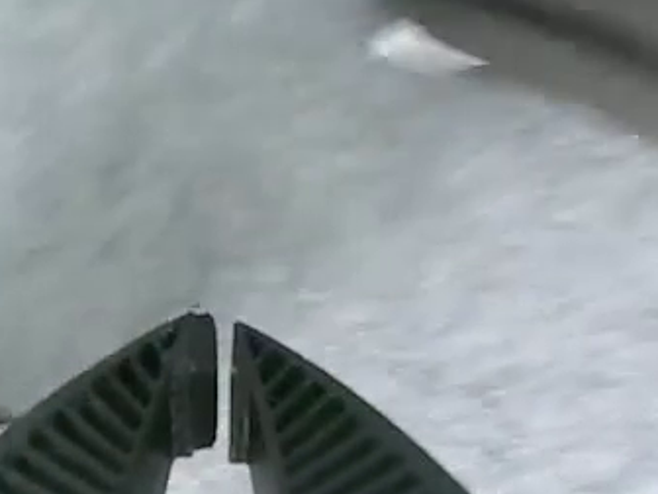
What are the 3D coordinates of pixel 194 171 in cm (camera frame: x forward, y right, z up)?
(22.2, -3.4, 1.9)

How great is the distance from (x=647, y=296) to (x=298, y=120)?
0.350 feet

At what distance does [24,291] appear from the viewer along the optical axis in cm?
23.4

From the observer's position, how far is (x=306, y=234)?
231mm

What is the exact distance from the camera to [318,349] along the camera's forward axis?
0.246 m

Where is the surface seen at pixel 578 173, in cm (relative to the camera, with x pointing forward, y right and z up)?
(22.8, 6.3, 1.9)

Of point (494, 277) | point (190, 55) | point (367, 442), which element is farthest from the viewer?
point (494, 277)

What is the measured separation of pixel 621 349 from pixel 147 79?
14.8 cm

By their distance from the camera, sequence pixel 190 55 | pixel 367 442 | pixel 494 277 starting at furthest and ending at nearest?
pixel 494 277
pixel 190 55
pixel 367 442

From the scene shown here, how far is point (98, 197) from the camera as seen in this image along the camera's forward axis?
22.4cm

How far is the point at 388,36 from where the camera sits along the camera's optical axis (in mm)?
210

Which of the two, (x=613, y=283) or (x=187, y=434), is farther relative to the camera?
(x=613, y=283)

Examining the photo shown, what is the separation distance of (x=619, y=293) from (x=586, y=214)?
0.085 ft

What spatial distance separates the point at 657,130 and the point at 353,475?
0.500ft

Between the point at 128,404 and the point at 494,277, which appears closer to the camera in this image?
the point at 128,404

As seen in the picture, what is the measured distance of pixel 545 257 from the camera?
238 mm

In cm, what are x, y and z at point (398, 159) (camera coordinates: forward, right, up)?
(22.4, 1.8, 2.2)

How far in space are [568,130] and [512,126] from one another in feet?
0.047

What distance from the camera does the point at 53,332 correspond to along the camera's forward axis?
239 millimetres

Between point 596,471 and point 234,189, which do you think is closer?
point 234,189

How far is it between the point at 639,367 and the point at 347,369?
81 millimetres

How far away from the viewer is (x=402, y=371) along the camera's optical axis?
25.1 centimetres

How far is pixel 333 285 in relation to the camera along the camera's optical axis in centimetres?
23.8
